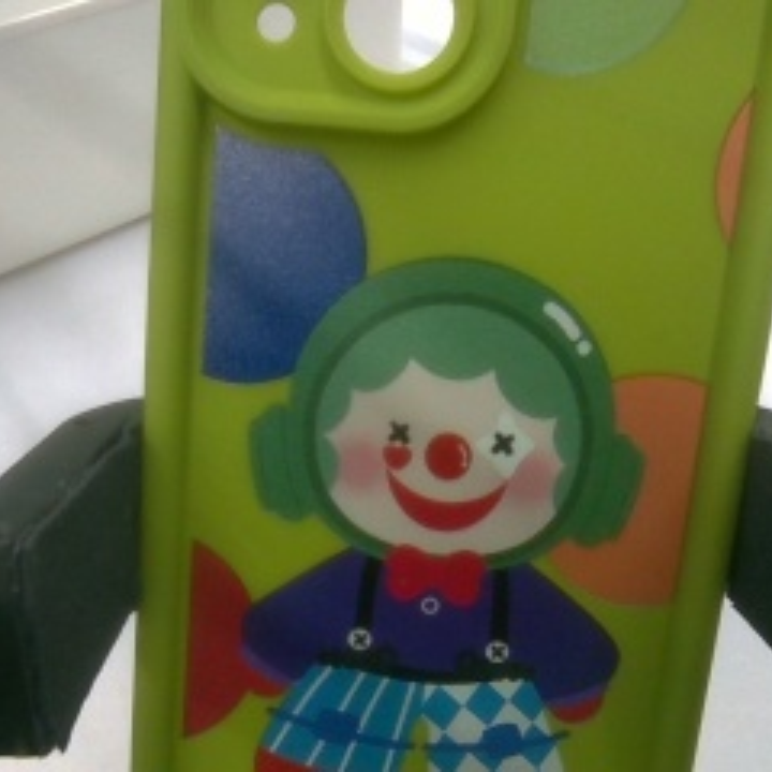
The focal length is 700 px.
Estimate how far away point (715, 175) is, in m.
0.07
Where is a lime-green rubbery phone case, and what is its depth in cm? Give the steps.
Position in the image: (474, 201)
Opposite edges: (145, 376), (753, 394)
Span in the image = √((753 − 145)² + (394 − 376)²) = 608 px
Real span ≈ 6.8 cm
Depth = focal length × real span ÷ span in the image = 700 × 6.8 ÷ 608 = 7.8 cm
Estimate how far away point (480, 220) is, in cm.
7.6
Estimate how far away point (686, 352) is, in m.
0.08
